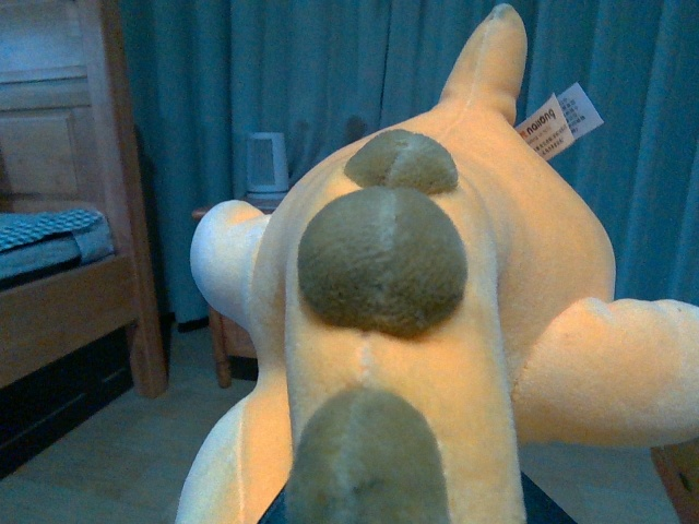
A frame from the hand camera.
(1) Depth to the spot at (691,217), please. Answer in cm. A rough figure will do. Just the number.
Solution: 102
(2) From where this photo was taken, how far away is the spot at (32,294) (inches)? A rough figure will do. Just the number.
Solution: 32
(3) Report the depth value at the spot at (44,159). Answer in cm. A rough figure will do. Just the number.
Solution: 105
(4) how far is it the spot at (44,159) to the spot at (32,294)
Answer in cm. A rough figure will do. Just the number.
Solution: 42
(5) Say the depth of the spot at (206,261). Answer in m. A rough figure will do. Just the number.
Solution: 0.15
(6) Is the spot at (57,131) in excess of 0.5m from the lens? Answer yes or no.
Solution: yes
